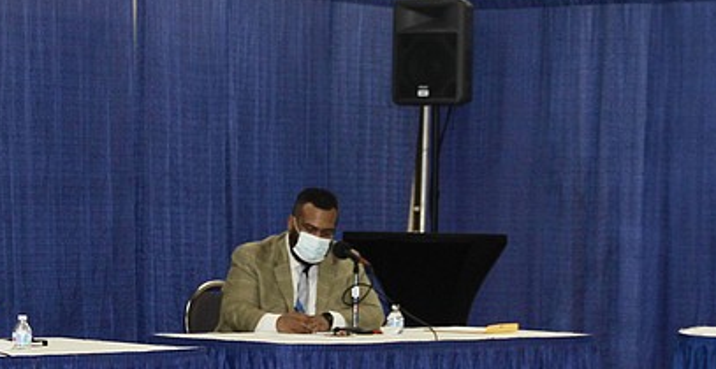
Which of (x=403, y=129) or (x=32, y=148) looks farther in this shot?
(x=403, y=129)

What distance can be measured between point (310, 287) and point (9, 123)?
5.88ft

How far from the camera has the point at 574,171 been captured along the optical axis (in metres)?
11.7

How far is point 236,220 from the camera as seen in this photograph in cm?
1067

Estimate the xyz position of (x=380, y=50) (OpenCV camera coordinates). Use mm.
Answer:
(118, -695, 11576)

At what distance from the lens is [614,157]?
455 inches

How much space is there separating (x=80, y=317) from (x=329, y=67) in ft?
6.88

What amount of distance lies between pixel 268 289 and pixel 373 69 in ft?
10.8

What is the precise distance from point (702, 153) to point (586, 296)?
98cm

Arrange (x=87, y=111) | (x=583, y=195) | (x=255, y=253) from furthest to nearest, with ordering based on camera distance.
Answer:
(x=583, y=195) > (x=87, y=111) > (x=255, y=253)

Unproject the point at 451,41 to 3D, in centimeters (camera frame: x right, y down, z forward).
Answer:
(46, -71, 1106)

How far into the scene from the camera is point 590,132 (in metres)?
11.7

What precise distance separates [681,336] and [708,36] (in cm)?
265

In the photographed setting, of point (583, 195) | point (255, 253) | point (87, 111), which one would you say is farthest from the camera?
point (583, 195)

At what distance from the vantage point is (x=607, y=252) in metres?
11.6

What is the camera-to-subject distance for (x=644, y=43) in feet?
37.6

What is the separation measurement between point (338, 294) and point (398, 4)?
9.96ft

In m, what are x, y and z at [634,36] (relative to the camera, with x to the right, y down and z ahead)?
(1.42, -0.76, 11.52)

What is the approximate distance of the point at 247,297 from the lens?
834cm

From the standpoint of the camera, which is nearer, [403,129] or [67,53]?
[67,53]

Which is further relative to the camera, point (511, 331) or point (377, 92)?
point (377, 92)

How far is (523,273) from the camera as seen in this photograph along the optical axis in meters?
11.8

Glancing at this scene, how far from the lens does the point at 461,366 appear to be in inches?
322
